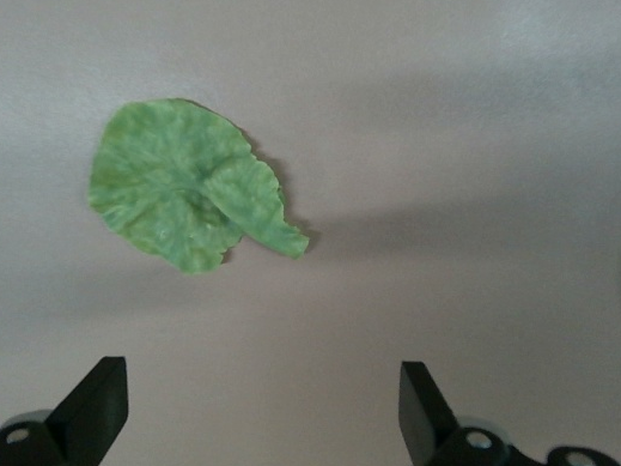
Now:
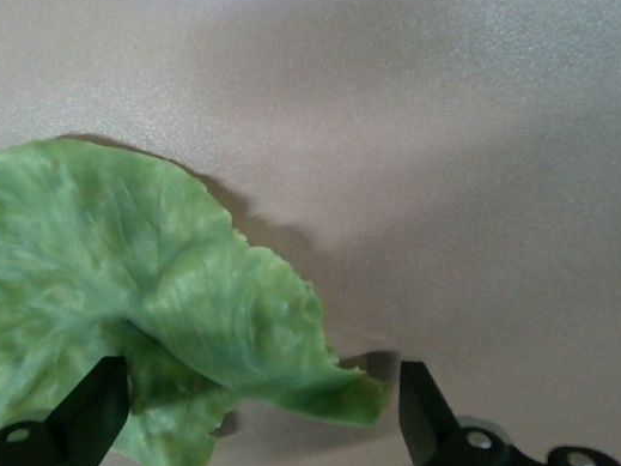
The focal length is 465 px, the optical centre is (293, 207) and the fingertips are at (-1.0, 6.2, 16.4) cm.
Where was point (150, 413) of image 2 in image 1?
[193, 238]
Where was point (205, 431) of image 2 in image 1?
[218, 251]
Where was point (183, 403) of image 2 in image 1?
[210, 235]
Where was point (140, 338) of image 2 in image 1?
[195, 201]
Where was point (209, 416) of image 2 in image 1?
[222, 244]
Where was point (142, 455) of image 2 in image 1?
[185, 258]
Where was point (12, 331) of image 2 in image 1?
[135, 186]
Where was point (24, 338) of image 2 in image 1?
[138, 192]
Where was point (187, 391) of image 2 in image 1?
[213, 229]
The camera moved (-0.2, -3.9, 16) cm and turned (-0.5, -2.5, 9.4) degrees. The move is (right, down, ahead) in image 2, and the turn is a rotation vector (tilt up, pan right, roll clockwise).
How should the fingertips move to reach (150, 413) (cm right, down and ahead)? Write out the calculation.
Match in image 1: (193, 238)
Lens distortion: small
Without the rotation = (193, 238) rotated by (0.5, 2.5, -9.4) degrees = (220, 248)
Shift in y = 248 - 413 = -165 px
Pixels from centre = 248 - 207 = 41 px
Depth = (focal length × move down - pixels from centre × move ahead) / shift = (465 × (-3.9) - 41 × 16) / (-165) = (-1813.5 - 656) / (-165) = -2469.5 / (-165) = 15.0 cm
Right of the camera = (x - centre x) × depth / focal length = (150 - 293) × 15.0 / 465 = -4.6 cm
Down from the camera = (y - centre y) × depth / focal length = (413 - 207) × 15.0 / 465 = 6.6 cm
From the fingertips = (right, down, depth) - fingertips = (-4.6, 6.6, 15.0) - (-1.0, 6.2, 16.4) = (-3.6, 0.4, -1.4) cm
Between the fingers? maybe
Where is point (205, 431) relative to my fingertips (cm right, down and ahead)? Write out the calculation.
Match in image 1: (218, 251)
Lens distortion: small
Without the rotation = (218, 251) rotated by (0.5, 2.5, -9.4) degrees = (246, 257)
Shift in y = 257 - 431 = -174 px
Pixels from centre = 257 - 207 = 50 px
Depth = (focal length × move down - pixels from centre × move ahead) / shift = (465 × (-3.9) - 50 × 16) / (-174) = (-1813.5 - 800) / (-174) = -2613.5 / (-174) = 15.0 cm
Right of the camera = (x - centre x) × depth / focal length = (205 - 293) × 15.0 / 465 = -2.8 cm
Down from the camera = (y - centre y) × depth / focal length = (431 - 207) × 15.0 / 465 = 7.2 cm
From the fingertips = (right, down, depth) - fingertips = (-2.8, 7.2, 15.0) - (-1.0, 6.2, 16.4) = (-1.8, 1.0, -1.4) cm
Between the fingers? yes
